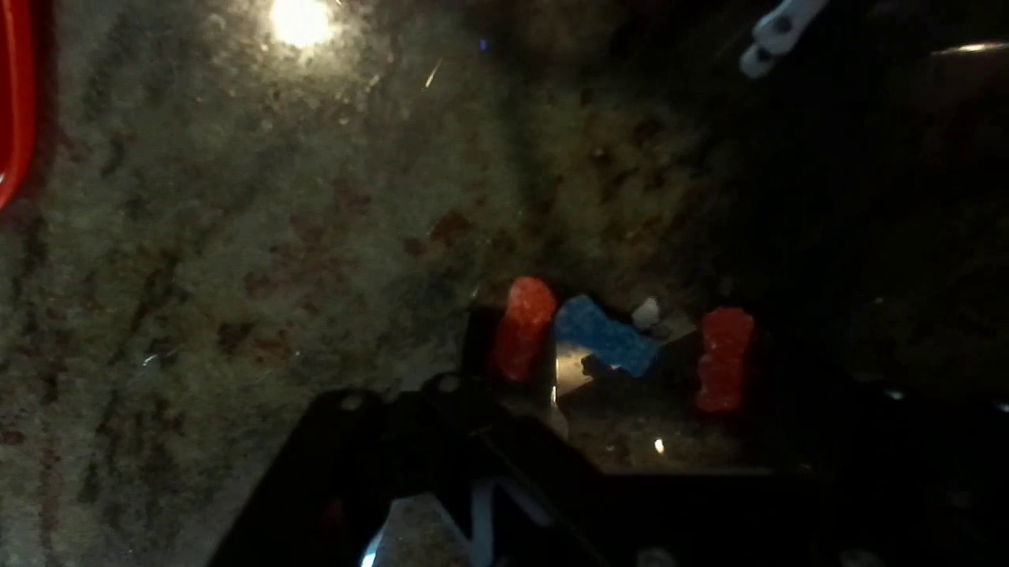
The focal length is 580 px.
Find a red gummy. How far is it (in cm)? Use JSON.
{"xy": [523, 327], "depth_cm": 16.0}
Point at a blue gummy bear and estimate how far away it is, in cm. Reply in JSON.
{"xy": [611, 339], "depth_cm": 16.1}
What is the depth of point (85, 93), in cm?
14.8
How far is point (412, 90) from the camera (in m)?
0.142
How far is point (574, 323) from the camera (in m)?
0.160
